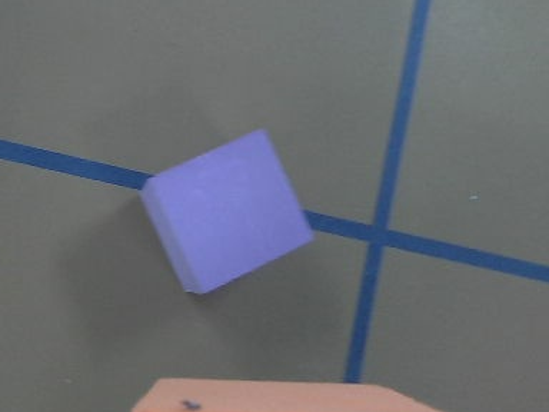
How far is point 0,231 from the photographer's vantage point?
0.338m

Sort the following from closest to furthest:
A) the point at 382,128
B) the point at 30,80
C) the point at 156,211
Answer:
the point at 156,211 < the point at 30,80 < the point at 382,128

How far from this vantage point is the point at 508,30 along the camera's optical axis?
42.8cm

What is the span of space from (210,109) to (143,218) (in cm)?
7.2

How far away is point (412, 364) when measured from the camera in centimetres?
39.4

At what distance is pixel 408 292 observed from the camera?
1.302ft

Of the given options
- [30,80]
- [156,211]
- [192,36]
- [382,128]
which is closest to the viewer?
[156,211]

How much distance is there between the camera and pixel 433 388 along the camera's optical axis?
397 mm

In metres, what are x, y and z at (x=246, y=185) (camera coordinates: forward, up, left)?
(0.311, 0.010, 0.013)

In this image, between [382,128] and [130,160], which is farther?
[382,128]

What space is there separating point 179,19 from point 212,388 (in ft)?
0.929

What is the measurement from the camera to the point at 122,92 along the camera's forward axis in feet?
1.183

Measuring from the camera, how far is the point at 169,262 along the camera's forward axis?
0.361 metres

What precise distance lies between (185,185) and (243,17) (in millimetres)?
129

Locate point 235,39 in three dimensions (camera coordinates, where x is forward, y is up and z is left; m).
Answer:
(0.380, 0.096, 0.023)

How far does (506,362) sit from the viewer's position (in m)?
0.410

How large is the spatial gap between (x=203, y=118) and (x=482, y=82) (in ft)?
0.580

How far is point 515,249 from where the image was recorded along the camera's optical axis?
41.7 centimetres

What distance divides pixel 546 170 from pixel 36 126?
1.011 ft

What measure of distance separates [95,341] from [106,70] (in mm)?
147

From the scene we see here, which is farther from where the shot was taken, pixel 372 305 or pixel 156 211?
pixel 372 305

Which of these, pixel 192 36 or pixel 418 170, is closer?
pixel 192 36

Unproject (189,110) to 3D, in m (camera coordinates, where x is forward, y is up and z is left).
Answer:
(0.370, 0.053, 0.048)
